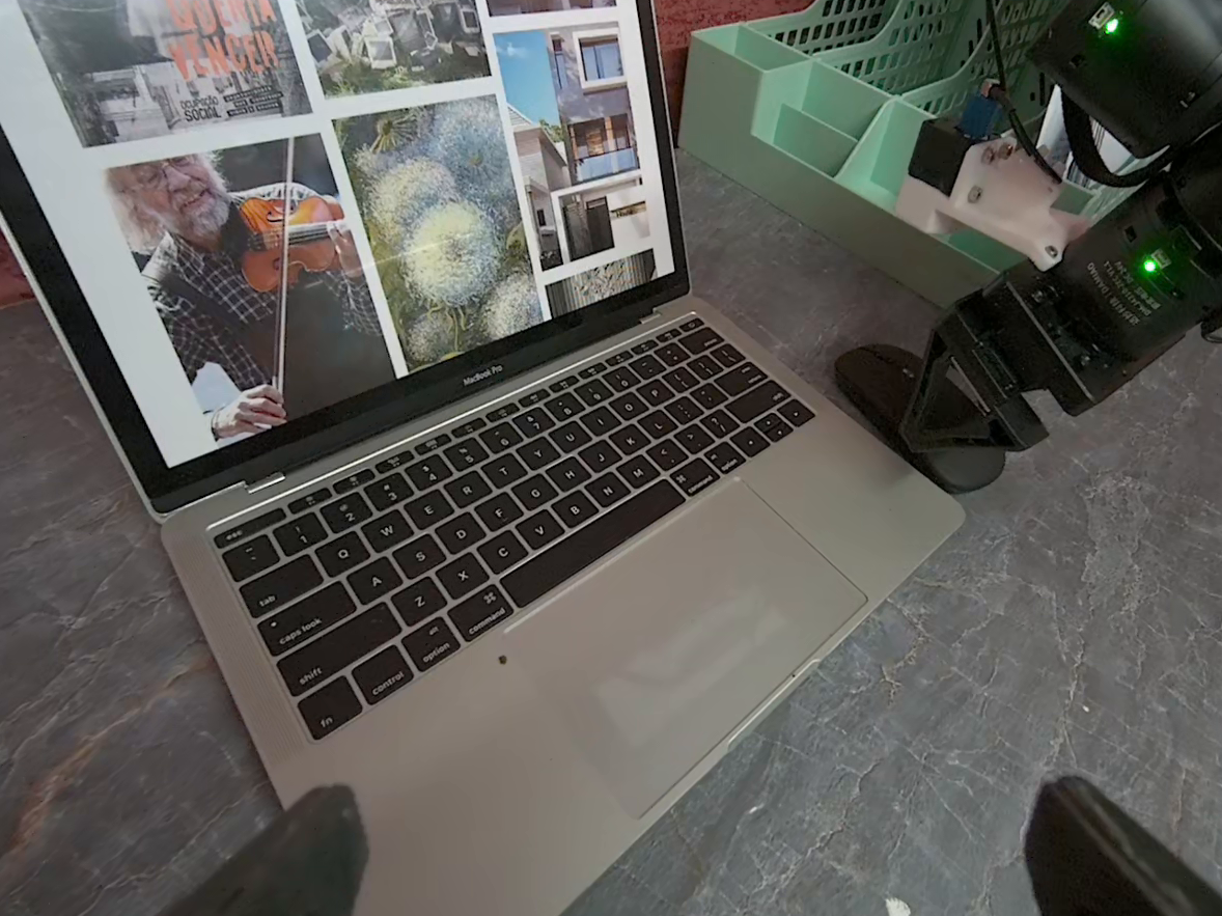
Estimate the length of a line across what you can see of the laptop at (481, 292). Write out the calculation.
Real size ≈ 30.1 cm
Endpoints: (125, 466), (676, 197)
Size in pixels = sqrt((676 - 125)^2 + (466 - 197)^2) = 613 px
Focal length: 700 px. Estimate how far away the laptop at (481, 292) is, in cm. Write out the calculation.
Depth = focal length * real size / size in pixels = 700 * 30.1 / 613 = 34.4 cm
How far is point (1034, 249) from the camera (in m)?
0.33
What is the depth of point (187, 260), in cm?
27.6
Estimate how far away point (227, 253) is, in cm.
28.5
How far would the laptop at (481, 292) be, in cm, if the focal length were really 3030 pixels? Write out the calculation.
Depth = focal length * real size / size in pixels = 3030 * 30.1 / 613 = 148.8 cm
